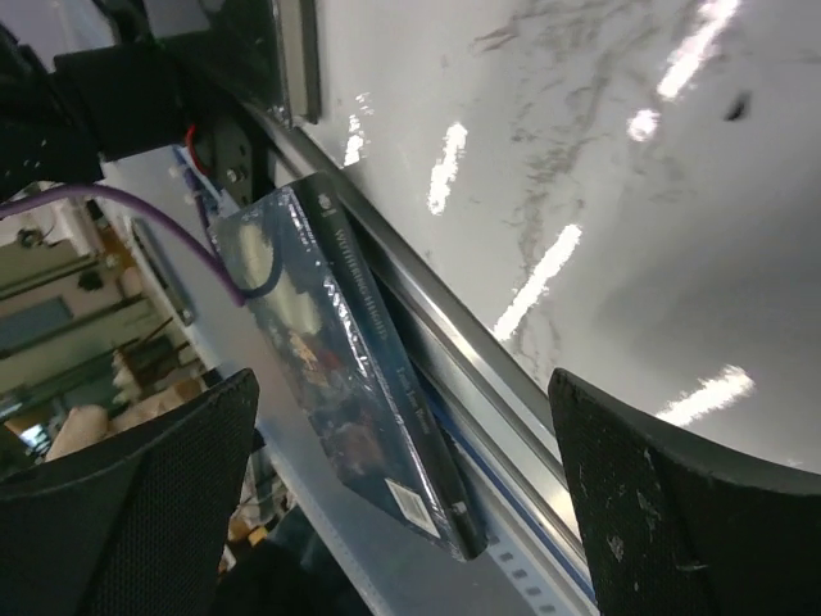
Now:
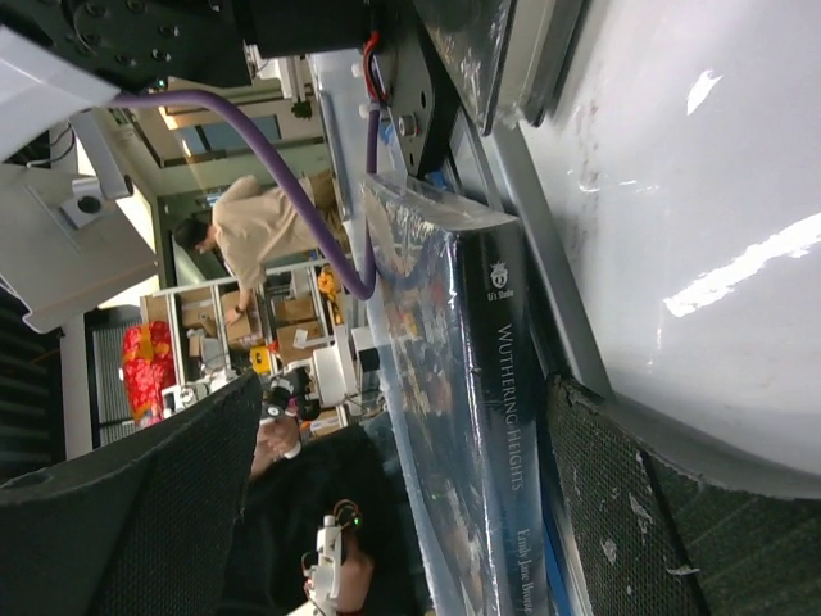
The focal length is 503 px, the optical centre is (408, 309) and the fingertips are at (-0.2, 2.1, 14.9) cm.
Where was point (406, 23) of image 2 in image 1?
[215, 110]
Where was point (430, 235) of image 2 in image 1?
[274, 200]
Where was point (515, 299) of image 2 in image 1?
[339, 215]
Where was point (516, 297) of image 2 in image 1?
[340, 213]
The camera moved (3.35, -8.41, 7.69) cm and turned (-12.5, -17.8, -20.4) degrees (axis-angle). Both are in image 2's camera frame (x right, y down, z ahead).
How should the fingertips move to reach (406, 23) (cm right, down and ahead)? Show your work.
Same point in image 1: (215, 110)
Lens distortion: small
Without the rotation = (215, 110) rotated by (12.5, 17.8, 20.4) degrees = (470, -50)
Shift in y = -50 - 23 = -73 px
Pixels from centre = -50 - 309 = -359 px
Depth = (focal length × move down - pixels from centre × move ahead) / shift = (503 × (-8.41) - (-359) × 7.69) / (-73) = (-4230.23 - (-2760.71)) / (-73) = -1469.52 / (-73) = 20.1 cm
Right of the camera = (x - centre x) × depth / focal length = (406 - 408) × 20.1 / 503 = -0.1 cm
Down from the camera = (y - centre y) × depth / focal length = (23 - 309) × 20.1 / 503 = -11.4 cm
Offset = (right, down, depth) - fingertips = (-0.1, -11.4, 20.1) - (-0.2, 2.1, 14.9) = (0.1, -13.5, 5.2) cm
Between the fingers? no
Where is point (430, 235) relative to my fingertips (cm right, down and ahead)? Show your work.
Same point in image 1: (274, 200)
Lens distortion: small
Without the rotation = (274, 200) rotated by (12.5, 17.8, 20.4) degrees = (496, 68)
Shift in y = 68 - 235 = -167 px
Pixels from centre = 68 - 309 = -241 px
Depth = (focal length × move down - pixels from centre × move ahead) / shift = (503 × (-8.41) - (-241) × 7.69) / (-167) = (-4230.23 - (-1853.29)) / (-167) = -2376.94 / (-167) = 14.2 cm
Right of the camera = (x - centre x) × depth / focal length = (430 - 408) × 14.2 / 503 = 0.6 cm
Down from the camera = (y - centre y) × depth / focal length = (235 - 309) × 14.2 / 503 = -2.1 cm
Offset = (right, down, depth) - fingertips = (0.6, -2.1, 14.2) - (-0.2, 2.1, 14.9) = (0.8, -4.2, -0.7) cm
Between the fingers? no
